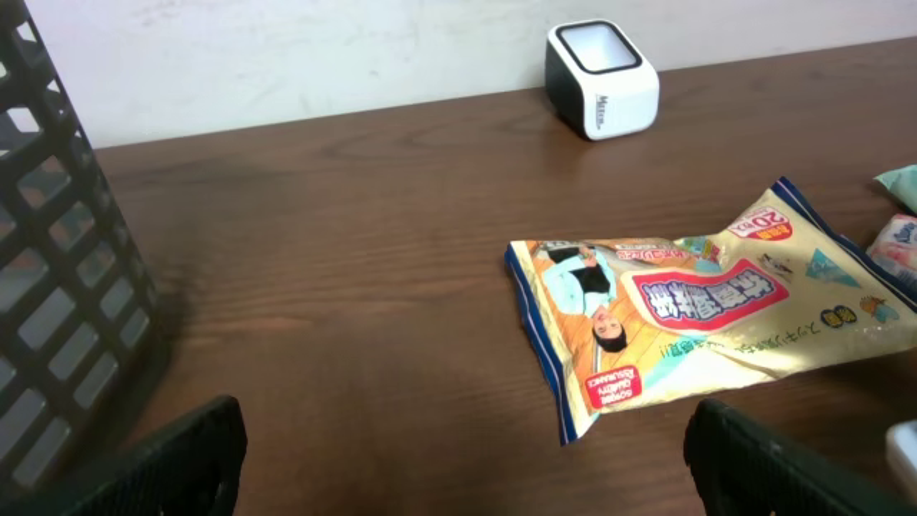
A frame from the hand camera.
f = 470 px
Do you need to move left to be aligned with the yellow snack bag at (664, 321)?
Nope
What is the distance between the camera and the yellow snack bag at (664, 321)? Reply in plain English.
The camera is 26.7 cm from the yellow snack bag at (664, 321).
